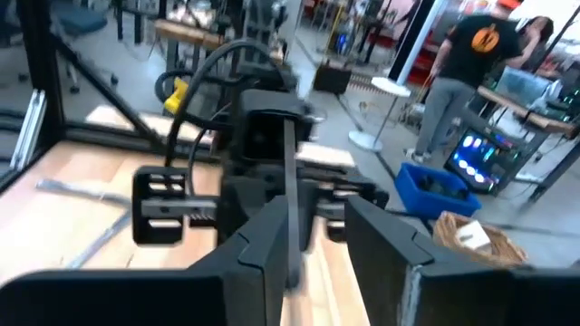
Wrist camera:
<question>Quick sanity check: the surface at <465, 130> more than 7000 mm out from the camera? Return a boolean.</question>
<answer>false</answer>
<question>Which is at less depth: the surface at <169, 242> or the surface at <44, 33>?</question>
<answer>the surface at <169, 242></answer>
<question>For this image, determine the depth of the surface at <504, 220>.</question>
<answer>2592 mm</answer>
<question>How far from the camera would you say the surface at <61, 208> is?</question>
<answer>495 mm</answer>
<question>i need the depth for the surface at <210, 197></question>
<answer>214 mm</answer>
